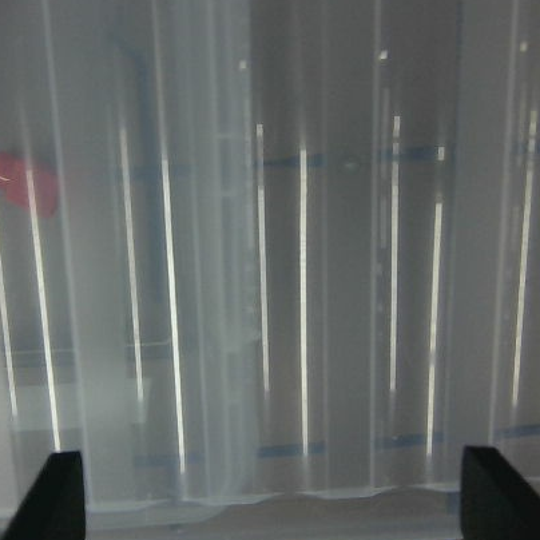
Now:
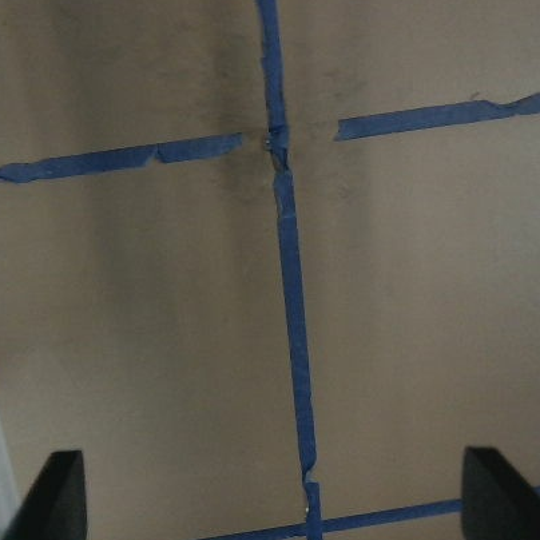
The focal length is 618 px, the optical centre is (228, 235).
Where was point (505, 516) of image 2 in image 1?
on the gripper
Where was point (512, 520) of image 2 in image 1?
on the gripper
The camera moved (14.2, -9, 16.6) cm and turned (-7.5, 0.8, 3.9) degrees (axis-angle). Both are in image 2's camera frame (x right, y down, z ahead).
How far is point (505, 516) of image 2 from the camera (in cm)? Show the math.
Same point in image 1: it moves with the camera, so can't triangulate
Depth by eye ≈ 12.2 cm
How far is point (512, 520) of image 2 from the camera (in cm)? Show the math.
Same point in image 1: it moves with the camera, so can't triangulate
Depth by eye ≈ 11.9 cm
